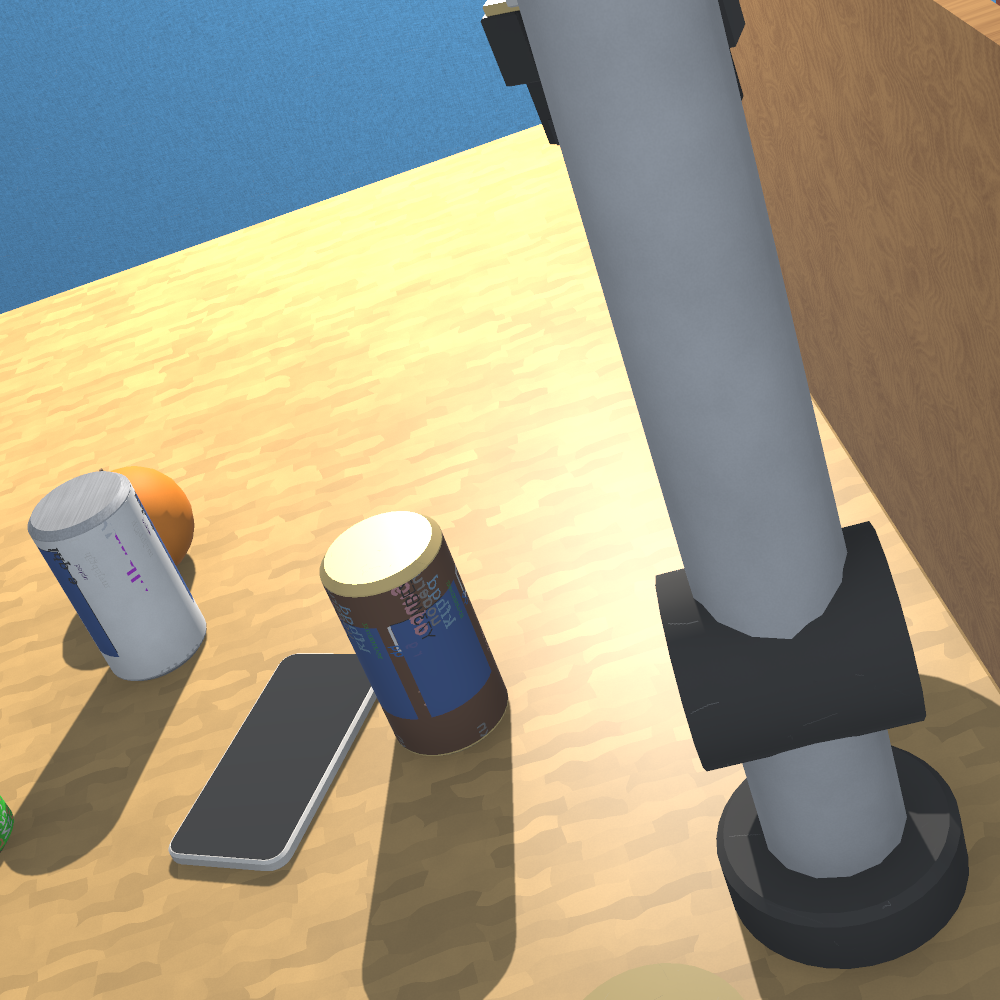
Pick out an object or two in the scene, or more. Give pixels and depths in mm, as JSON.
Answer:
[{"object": "can", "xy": [415, 632], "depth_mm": 751}]

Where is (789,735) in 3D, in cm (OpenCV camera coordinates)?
(10.9, 8.8, 56.3)

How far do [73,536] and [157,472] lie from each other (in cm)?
15.3

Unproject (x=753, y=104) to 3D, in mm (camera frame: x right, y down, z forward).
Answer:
(228, -356, 1352)

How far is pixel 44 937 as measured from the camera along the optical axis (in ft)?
2.575

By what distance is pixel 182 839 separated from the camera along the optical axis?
801 mm

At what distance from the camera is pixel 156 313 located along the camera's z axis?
1.416 metres

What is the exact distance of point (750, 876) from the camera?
63.3 cm

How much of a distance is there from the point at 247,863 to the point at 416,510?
303 millimetres

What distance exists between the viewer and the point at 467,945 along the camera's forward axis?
0.695 meters

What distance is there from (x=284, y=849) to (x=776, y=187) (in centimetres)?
84.5

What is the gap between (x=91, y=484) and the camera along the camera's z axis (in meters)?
0.909

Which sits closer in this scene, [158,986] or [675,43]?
[675,43]

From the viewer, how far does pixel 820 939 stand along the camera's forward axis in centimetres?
61.2

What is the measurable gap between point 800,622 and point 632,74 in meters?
0.209

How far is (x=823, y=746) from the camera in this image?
22.71 inches

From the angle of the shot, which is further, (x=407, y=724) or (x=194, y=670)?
(x=194, y=670)

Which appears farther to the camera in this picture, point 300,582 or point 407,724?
point 300,582
